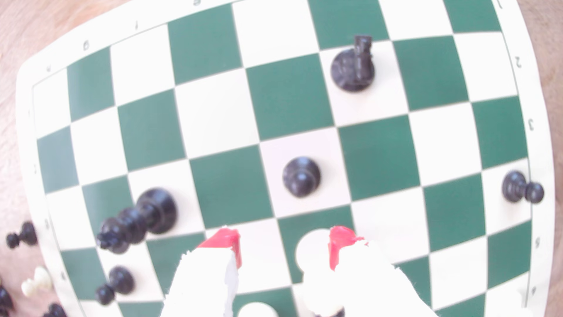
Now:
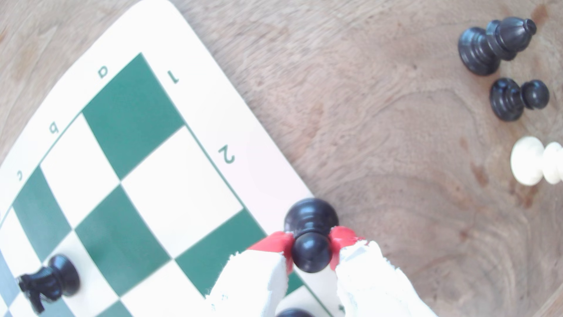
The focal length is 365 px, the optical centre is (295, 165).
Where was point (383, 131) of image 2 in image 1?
out of view
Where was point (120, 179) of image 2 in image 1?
[455, 33]
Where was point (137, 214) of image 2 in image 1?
[459, 60]
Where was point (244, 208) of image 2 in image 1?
[518, 95]
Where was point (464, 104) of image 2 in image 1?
out of view
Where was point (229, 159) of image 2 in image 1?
[518, 65]
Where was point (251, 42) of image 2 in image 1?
[535, 19]
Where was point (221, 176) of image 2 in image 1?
[513, 71]
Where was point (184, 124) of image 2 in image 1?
[502, 32]
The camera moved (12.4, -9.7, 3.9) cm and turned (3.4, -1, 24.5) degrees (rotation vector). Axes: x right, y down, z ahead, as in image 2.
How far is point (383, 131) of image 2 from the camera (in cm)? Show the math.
In image 1: out of view, so can't triangulate
Estimated depth ≈ 13.0 cm
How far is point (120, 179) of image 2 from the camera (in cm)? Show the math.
In image 1: (455, 33)
Lens distortion: too large to triangulate
Estimated depth ≈ 13.1 cm
